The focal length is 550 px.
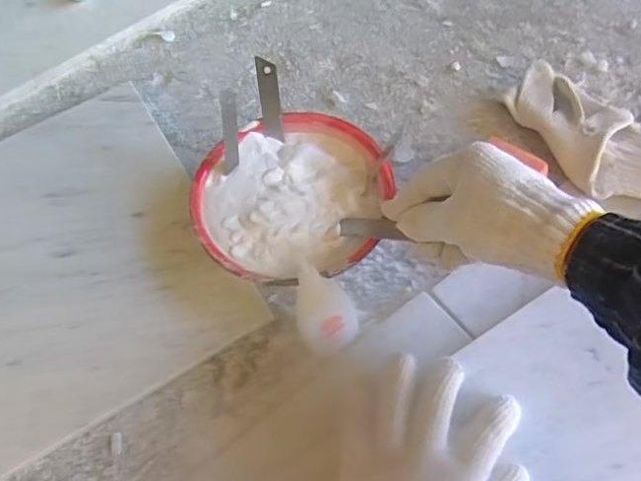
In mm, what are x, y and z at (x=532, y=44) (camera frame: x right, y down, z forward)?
(223, -206, 587)

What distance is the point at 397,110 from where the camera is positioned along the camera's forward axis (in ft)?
1.82

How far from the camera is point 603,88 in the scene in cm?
55.5

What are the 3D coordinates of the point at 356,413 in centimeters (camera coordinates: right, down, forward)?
(2.5, 11.9, 38.2)

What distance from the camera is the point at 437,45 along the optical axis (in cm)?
59.2

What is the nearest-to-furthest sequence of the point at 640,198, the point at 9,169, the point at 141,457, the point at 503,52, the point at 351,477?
the point at 351,477 < the point at 141,457 < the point at 640,198 < the point at 9,169 < the point at 503,52

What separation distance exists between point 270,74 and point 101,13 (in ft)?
0.94

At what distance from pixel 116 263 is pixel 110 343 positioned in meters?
0.07

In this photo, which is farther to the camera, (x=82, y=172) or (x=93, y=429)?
(x=82, y=172)

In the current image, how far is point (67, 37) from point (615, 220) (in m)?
0.58

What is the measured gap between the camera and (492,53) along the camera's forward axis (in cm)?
58.5

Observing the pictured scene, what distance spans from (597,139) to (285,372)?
325 mm

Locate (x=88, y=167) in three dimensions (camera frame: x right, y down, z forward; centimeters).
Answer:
(-22.4, -7.1, 52.9)

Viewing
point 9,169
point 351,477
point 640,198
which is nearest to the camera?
point 351,477

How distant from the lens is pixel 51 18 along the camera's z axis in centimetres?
62.0

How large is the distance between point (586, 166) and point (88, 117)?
1.534 ft

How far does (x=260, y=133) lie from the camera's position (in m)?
0.50

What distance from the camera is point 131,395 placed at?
433mm

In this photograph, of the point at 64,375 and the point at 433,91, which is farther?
the point at 433,91

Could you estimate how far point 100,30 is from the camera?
616mm

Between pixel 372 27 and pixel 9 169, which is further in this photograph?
pixel 372 27

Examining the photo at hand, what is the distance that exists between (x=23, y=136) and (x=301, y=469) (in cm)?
41.0

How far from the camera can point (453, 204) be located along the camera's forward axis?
357 millimetres
